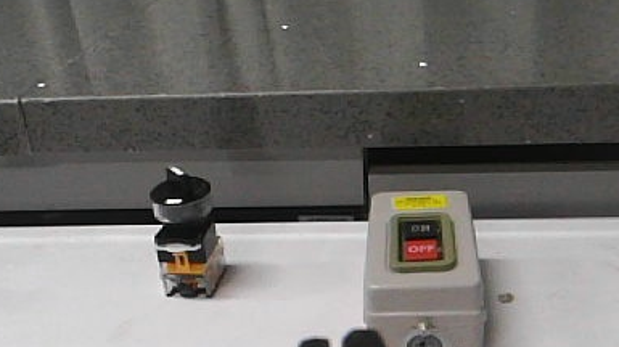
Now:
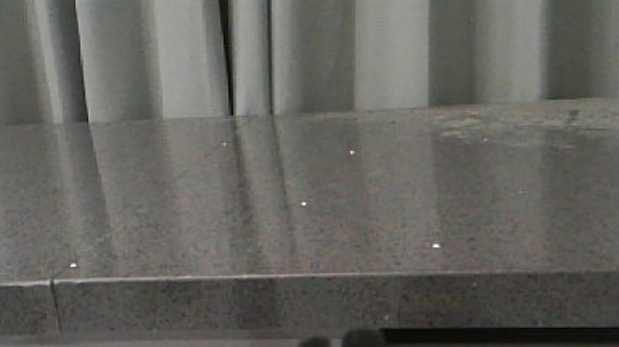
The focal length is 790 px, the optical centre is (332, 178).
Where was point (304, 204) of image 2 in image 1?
[285, 27]
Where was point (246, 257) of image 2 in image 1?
[224, 77]
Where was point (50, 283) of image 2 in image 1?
[17, 102]
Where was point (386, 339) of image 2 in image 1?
[369, 159]
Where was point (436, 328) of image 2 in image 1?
[421, 147]
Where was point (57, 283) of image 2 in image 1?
[24, 102]
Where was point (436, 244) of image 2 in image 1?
[423, 63]
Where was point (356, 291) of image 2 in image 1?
[338, 108]
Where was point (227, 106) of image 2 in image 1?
out of view
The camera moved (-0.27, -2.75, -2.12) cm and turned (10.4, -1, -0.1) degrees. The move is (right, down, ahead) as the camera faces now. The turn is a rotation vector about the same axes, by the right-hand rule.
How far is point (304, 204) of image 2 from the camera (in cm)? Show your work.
In image 1: (285, 27)
Lens distortion: small
Corrected for the turn = (285, 27) rotated by (-10.4, 1, 0.1) degrees = (300, 172)
Shift in y = 172 − 204 = -32 px
Pixels from centre = 172 − 178 = -6 px
Depth = (focal length × move down − pixels from centre × move ahead) ÷ shift = (790 × (-2.75) − (-6) × (-2.12)) ÷ (-32) = (-2172.5 − 12.72) ÷ (-32) = -2185.22 ÷ (-32) = 68.3 cm
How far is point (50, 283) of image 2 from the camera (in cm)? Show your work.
In image 1: (17, 102)
Lens distortion: small
Corrected for the turn = (17, 102) rotated by (-10.4, 1, 0.1) degrees = (33, 245)
Shift in y = 245 − 283 = -38 px
Pixels from centre = 245 − 178 = 67 px
Depth = (focal length × move down − pixels from centre × move ahead) ÷ shift = (790 × (-2.75) − 67 × (-2.12)) ÷ (-38) = (-2172.5 − (-142.04)) ÷ (-38) = -2030.46 ÷ (-38) = 53.4 cm
